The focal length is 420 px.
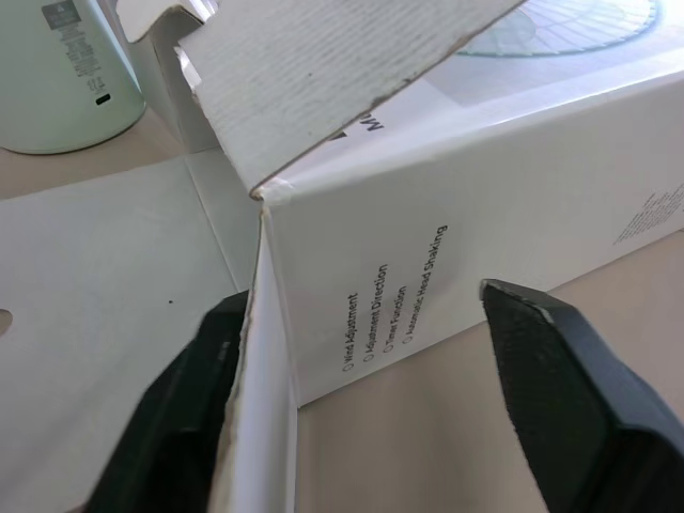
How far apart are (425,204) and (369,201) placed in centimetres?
1.4

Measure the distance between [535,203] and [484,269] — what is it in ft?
0.07

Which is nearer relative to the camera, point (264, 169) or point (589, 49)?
point (264, 169)

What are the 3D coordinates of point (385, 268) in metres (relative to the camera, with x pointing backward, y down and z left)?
(-0.090, 0.002, -0.009)

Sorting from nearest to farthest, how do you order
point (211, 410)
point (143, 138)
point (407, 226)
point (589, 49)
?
1. point (211, 410)
2. point (407, 226)
3. point (589, 49)
4. point (143, 138)

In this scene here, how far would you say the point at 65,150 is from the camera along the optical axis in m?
0.21

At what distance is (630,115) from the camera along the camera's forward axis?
9.6cm

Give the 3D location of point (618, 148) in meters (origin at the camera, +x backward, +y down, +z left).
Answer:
(-0.103, -0.027, -0.068)

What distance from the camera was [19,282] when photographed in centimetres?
16.3

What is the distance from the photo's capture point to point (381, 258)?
87 mm

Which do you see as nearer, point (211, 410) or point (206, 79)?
point (211, 410)

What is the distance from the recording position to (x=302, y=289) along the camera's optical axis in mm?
82

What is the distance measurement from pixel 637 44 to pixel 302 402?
13.3cm

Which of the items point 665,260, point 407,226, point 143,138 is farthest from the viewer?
point 143,138

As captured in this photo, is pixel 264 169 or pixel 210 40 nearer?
pixel 264 169

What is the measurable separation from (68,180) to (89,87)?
0.05m

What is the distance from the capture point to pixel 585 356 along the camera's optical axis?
0.211 feet

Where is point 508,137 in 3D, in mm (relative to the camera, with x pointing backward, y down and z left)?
(-80, -23, -31)

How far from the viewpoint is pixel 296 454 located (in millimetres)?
117

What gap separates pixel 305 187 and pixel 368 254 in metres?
0.02

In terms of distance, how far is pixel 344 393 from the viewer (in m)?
0.13

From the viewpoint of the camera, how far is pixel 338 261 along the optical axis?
8.1 centimetres

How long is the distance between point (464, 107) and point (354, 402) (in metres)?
0.09
